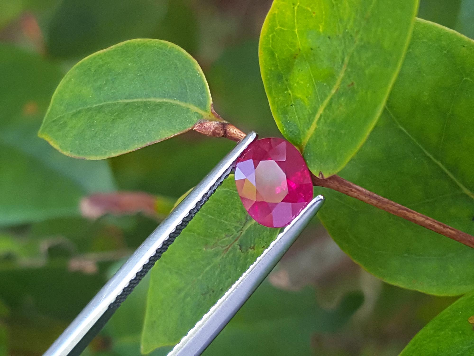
Please report the distance between the lens and the oval ruby gemstone.
[1] 1.9 in
[2] 1.1 in

1

Please tell me the depth of the spot at pixel (240, 245) as seen from the camera.
[1] 2.2 in
[2] 3.7 in
[3] 6.4 in

1

Estimate the camera's range to the green leaf near (126, 100).
[1] 1.4 in
[2] 0.7 in
[3] 2.2 in
[4] 1.0 in

3

How far back from the lens is the spot at pixel (258, 152)?
[1] 1.9 in
[2] 1.0 in

1

Given 0.8 in, is the spot at pixel (292, 213) nearer the camera than that?
[1] Yes
[2] No

2

